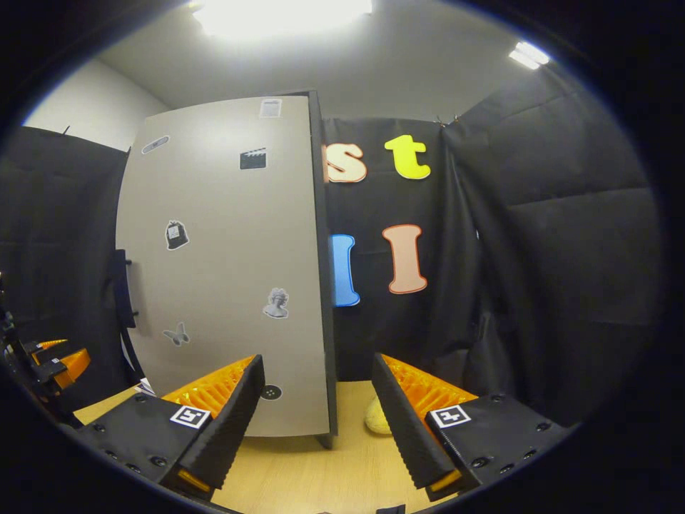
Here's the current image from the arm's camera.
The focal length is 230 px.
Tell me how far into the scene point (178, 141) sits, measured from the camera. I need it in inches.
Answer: 12.0in
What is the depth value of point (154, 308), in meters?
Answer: 0.292m
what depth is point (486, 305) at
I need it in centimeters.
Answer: 79.3cm
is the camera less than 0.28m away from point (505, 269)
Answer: no
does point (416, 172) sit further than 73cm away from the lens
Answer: yes
